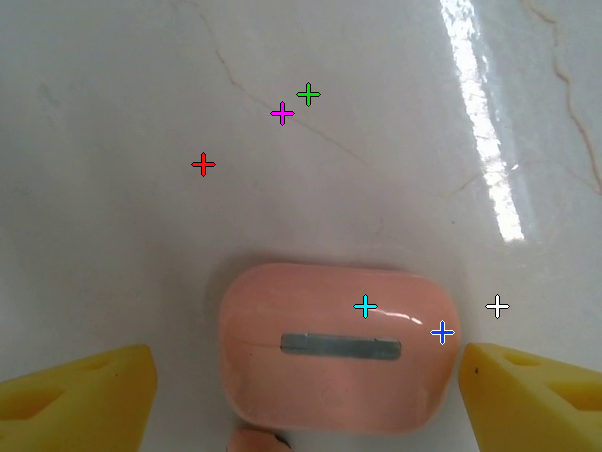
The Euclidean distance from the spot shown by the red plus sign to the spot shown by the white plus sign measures 8.9 cm.
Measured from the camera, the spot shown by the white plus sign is 10.2 cm away.
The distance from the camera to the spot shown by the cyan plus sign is 8.4 cm.
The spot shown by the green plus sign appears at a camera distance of 8.9 cm.
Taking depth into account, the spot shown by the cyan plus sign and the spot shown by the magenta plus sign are 5.0 cm apart.
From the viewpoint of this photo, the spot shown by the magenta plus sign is 9.0 cm away.
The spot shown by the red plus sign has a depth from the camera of 9.4 cm.
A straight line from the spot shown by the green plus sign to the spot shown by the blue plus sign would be 6.4 cm long.
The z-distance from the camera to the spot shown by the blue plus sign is 8.5 cm.
